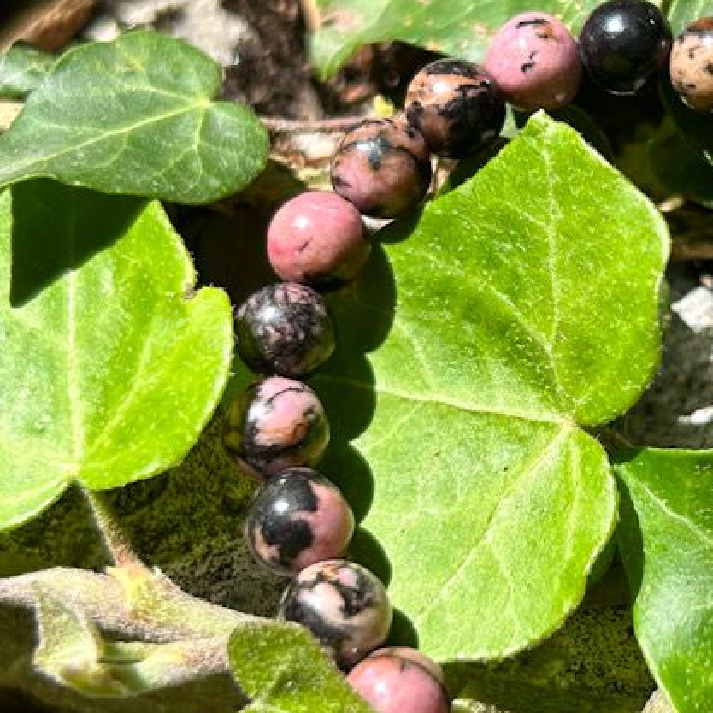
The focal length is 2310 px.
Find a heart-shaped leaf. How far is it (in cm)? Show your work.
Position in the image: (496, 388)
Edge pixels: (443, 657), (554, 120)
Span in the image = sqrt((554 - 443)^2 + (657 - 120)^2) = 548 px
True span: about 4.2 cm
Distance = focal length * true span / span in the image = 2310 * 4.2 / 548 = 17.7 cm
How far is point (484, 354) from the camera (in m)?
0.180
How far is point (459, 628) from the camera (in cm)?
17.5
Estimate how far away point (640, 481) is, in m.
0.171
